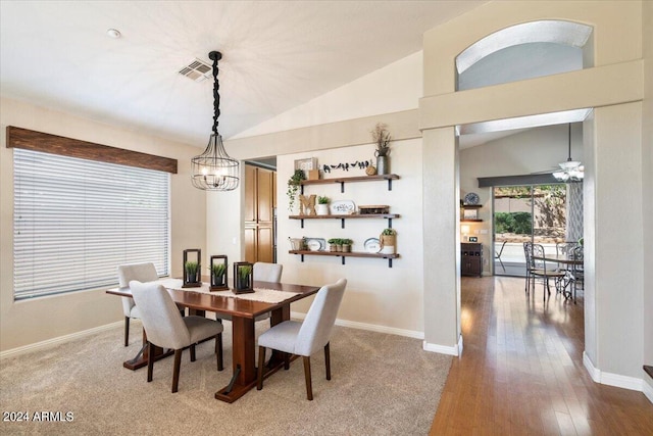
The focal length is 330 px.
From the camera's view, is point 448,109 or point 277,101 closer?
point 448,109

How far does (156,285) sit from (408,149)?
296cm

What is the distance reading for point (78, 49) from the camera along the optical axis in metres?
2.80

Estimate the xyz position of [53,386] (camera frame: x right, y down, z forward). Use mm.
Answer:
(-2243, 1384, 2676)

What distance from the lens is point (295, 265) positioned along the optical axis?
15.2 ft

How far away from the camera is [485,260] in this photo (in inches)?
329

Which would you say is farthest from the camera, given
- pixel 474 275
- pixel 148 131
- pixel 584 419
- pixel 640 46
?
pixel 474 275

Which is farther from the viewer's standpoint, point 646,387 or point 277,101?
point 277,101

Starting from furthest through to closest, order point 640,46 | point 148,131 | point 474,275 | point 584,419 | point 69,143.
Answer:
point 474,275 > point 148,131 > point 69,143 > point 640,46 > point 584,419

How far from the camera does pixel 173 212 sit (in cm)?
489

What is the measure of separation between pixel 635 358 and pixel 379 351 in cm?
210

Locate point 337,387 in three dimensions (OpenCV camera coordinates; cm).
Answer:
(9, 139, 266)

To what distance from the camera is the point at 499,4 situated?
123 inches

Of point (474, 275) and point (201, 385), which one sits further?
point (474, 275)

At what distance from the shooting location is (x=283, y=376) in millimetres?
2877

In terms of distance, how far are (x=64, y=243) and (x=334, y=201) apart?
3.20m

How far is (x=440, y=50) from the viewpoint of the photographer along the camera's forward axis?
3.39m

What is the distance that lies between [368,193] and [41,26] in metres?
3.38

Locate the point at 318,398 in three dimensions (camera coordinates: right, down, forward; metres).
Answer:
(-0.06, 1.39, 2.50)

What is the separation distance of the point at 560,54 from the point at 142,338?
639 centimetres

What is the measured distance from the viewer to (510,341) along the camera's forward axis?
369 centimetres

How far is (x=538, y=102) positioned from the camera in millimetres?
2947

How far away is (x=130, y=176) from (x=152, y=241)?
953mm
